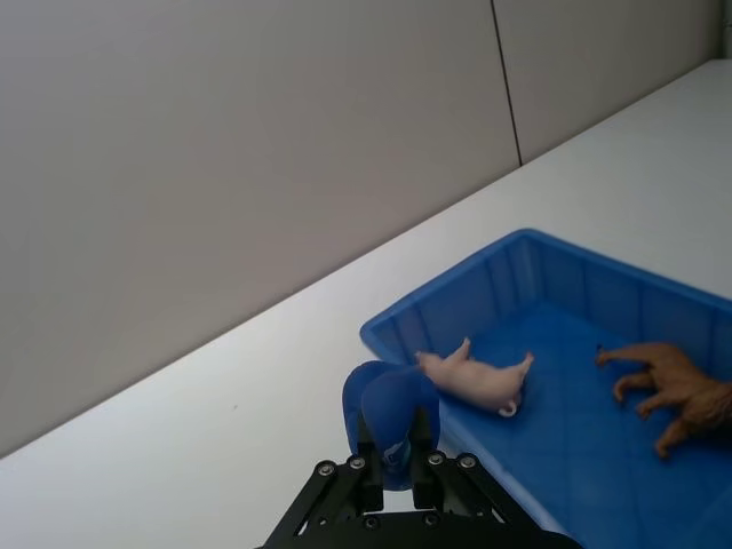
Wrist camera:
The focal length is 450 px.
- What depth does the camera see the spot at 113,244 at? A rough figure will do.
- around 48cm
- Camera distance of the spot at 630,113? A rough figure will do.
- around 70cm
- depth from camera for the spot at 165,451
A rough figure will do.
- around 42cm
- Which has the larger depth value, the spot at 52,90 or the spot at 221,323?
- the spot at 221,323
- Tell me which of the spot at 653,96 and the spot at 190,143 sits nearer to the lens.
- the spot at 190,143
